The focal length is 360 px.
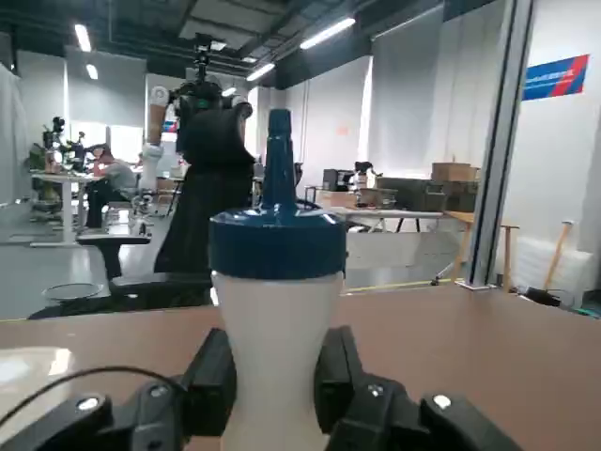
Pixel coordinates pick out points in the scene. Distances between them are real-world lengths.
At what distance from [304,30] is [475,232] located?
19.178ft

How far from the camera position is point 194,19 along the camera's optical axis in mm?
5614

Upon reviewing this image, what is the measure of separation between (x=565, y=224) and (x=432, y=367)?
3270 millimetres

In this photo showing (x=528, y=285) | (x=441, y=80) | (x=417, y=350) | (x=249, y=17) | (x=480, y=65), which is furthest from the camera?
(x=249, y=17)

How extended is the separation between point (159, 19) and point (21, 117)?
2.580 m

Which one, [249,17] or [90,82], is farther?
[90,82]

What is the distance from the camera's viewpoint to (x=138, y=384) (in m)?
0.323

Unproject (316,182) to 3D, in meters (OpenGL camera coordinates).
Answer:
(0.250, 0.861, -6.724)

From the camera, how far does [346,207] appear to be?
2.432 metres

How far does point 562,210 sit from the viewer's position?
117.64 inches

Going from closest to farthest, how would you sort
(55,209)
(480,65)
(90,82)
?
(480,65) → (55,209) → (90,82)

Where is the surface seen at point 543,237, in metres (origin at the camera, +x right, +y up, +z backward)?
(2.070, -0.068, -3.110)

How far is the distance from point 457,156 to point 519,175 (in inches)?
44.57

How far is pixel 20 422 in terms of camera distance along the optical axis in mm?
187

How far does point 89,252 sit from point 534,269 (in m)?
4.242

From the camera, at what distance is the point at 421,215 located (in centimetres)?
245.0

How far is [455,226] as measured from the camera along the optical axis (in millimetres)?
2899

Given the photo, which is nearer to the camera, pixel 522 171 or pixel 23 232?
pixel 522 171

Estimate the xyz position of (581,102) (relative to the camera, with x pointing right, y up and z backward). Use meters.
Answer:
(2.224, 1.011, -2.877)

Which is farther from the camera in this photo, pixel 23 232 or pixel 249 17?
pixel 249 17

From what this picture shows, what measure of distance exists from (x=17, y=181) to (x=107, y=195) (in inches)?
76.23

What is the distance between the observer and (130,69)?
240.74 inches

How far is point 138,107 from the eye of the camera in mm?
6248
